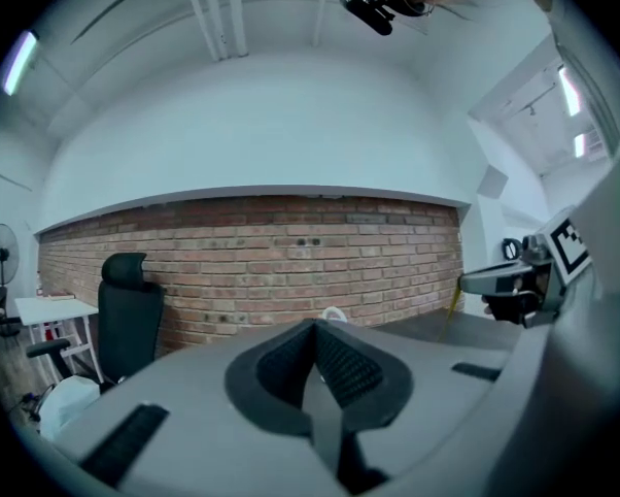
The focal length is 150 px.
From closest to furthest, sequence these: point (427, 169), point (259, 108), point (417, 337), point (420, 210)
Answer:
point (417, 337), point (259, 108), point (427, 169), point (420, 210)

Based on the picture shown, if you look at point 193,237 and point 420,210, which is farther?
point 420,210

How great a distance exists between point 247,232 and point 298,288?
357 millimetres

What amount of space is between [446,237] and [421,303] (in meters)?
0.479

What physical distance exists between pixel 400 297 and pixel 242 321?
0.814 metres

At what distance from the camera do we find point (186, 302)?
0.646 meters

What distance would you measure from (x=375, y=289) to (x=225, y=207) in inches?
34.20

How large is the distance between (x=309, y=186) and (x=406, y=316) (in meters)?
0.851

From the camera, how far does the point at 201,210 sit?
70.4 cm

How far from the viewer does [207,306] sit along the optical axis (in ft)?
2.154

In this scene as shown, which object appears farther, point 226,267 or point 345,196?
point 345,196

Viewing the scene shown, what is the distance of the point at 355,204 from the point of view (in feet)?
2.582

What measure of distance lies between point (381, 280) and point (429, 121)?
1238mm

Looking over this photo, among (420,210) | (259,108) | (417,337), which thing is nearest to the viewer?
(417,337)

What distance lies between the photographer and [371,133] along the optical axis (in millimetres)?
692

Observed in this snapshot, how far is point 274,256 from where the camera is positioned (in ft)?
2.354

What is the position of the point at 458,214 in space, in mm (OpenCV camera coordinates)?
(1090, -239, 855)

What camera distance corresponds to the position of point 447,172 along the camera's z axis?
732mm

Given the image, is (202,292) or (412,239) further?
(412,239)

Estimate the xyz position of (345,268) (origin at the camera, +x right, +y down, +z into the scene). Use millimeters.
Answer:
(173, 99, 744)

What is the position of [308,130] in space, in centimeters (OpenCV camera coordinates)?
(-1.2, -58.5, 65.6)

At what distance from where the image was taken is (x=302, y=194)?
0.760 m

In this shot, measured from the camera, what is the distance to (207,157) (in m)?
0.597
